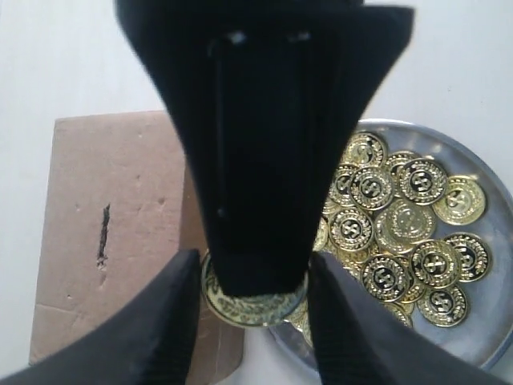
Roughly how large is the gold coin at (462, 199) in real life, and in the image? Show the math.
Physical size: about 3.4 cm
Endpoints: (450, 223), (474, 180)
Size in the image = sqrt((474 - 450)^2 + (223 - 180)^2) = 49 px
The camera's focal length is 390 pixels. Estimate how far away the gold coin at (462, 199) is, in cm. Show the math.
Depth = focal length * physical size / size in the image = 390 * 3.4 / 49 = 27.1 cm
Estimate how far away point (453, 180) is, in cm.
28.8
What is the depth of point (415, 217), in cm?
29.5
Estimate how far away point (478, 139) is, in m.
0.287
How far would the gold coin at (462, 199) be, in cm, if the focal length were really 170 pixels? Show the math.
Depth = focal length * physical size / size in the image = 170 * 3.4 / 49 = 11.8 cm
